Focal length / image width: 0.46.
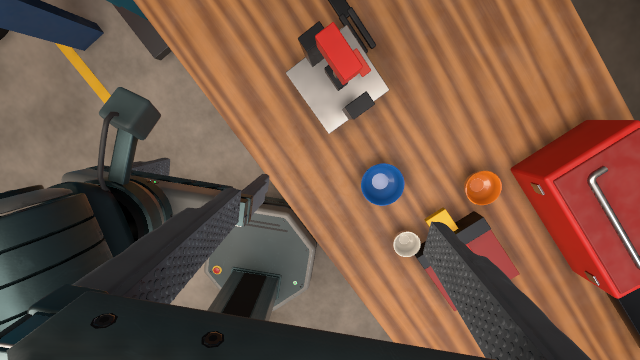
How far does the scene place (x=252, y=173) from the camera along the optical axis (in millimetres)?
1698

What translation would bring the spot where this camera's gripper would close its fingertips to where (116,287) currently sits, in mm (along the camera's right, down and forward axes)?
(-71, 4, -114)

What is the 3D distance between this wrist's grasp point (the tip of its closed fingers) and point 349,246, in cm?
67.5

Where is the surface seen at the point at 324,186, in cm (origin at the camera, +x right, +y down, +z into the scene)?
(1.2, 1.8, 82.6)

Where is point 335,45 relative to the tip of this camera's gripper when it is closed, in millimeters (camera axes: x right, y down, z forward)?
(11, -201, 182)

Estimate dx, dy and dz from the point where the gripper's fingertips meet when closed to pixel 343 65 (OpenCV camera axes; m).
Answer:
(0.022, -0.177, 0.187)

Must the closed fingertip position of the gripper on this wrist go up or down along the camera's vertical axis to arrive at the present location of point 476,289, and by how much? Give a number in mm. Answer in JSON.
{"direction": "down", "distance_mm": 21}

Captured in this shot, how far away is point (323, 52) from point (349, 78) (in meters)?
0.050

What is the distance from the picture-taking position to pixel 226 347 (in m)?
0.064

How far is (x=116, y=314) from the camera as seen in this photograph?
0.068m

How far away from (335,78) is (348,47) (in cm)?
21.1

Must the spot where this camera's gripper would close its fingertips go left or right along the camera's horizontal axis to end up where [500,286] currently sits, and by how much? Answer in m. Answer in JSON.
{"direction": "right", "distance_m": 0.068}

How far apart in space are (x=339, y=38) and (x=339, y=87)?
0.214 metres

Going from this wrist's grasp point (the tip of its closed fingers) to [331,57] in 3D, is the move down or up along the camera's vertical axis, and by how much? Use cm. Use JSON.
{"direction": "up", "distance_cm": 18.7}

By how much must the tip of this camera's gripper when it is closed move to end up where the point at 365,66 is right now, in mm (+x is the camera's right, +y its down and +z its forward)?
(93, -282, 469)

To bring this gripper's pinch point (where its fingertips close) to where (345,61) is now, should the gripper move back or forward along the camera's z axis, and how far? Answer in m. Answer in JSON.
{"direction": "forward", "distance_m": 0.186}

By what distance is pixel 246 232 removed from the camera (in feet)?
4.894

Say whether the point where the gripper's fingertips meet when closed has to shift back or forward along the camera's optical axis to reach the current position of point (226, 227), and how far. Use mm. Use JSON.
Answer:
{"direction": "back", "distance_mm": 23}

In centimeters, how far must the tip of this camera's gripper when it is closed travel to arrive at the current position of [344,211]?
63.7

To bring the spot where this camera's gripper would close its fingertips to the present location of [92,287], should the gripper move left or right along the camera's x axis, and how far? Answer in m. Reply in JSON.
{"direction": "left", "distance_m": 0.077}
